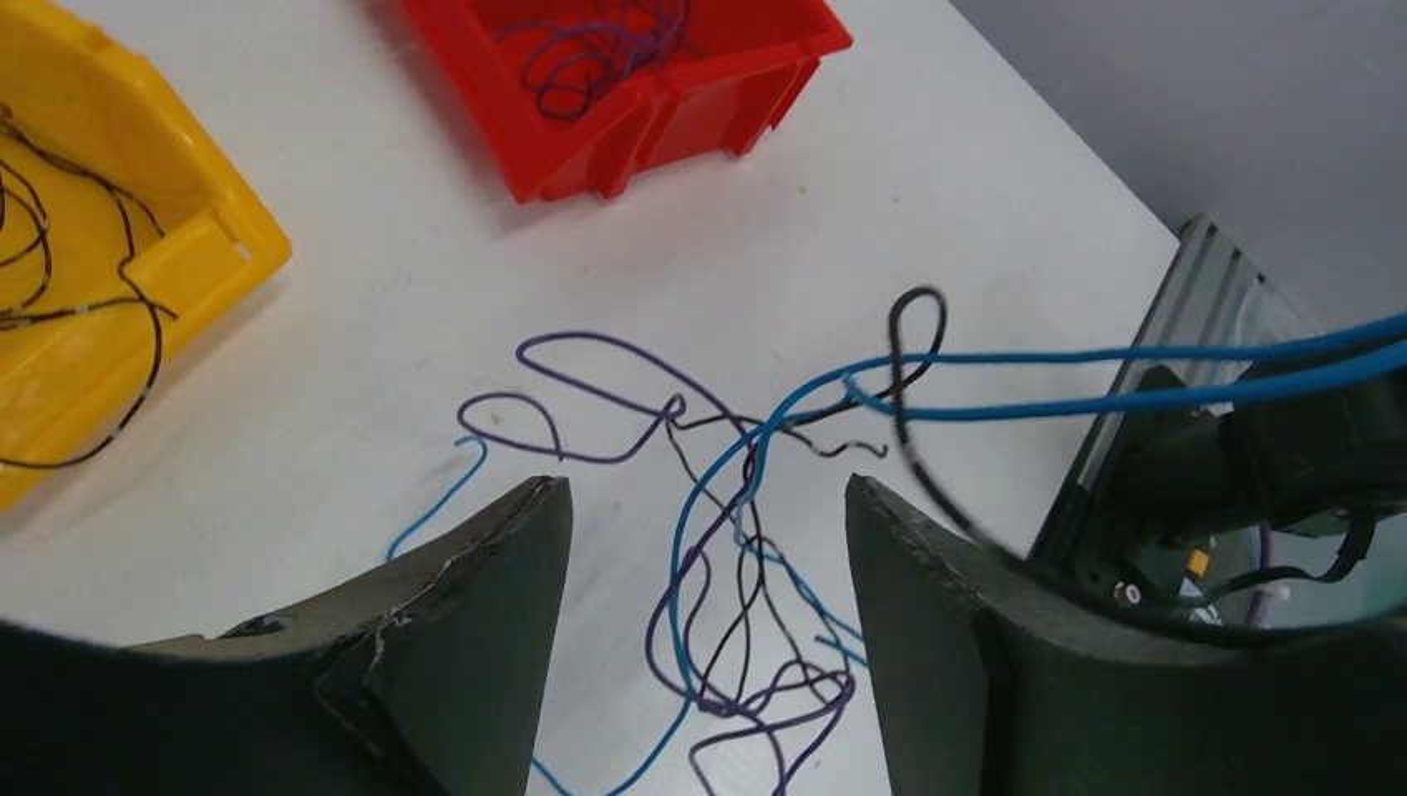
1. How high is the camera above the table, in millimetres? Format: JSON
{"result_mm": 277}
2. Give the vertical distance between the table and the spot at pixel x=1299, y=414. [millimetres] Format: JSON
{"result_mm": 106}
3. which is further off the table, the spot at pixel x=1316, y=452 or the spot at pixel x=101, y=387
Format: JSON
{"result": "spot at pixel x=1316, y=452"}
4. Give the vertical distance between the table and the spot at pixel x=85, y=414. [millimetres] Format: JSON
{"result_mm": 32}
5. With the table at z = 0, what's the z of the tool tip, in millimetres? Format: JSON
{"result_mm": 145}
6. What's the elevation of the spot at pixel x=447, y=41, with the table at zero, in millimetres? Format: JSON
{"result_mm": 33}
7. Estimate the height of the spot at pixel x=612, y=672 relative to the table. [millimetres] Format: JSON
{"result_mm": 0}
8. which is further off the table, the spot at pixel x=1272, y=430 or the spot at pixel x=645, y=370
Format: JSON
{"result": "spot at pixel x=1272, y=430"}
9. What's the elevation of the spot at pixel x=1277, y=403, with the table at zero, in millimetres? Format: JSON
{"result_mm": 98}
